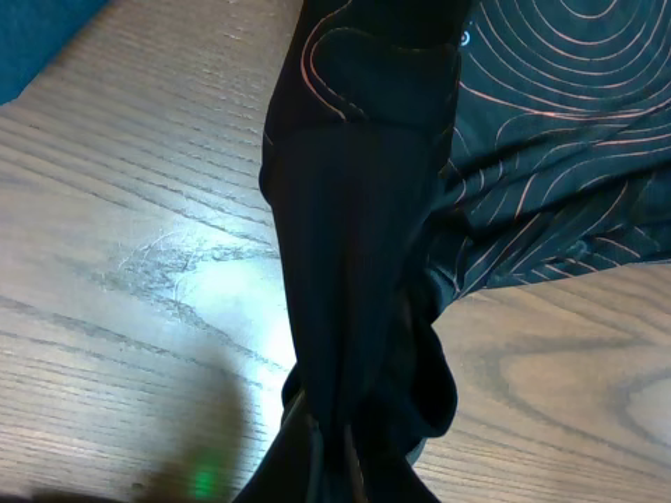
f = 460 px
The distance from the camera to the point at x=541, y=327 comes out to 275 millimetres.
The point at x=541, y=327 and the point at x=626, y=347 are 61 millimetres apart.
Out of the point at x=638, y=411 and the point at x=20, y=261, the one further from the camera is the point at x=638, y=411.
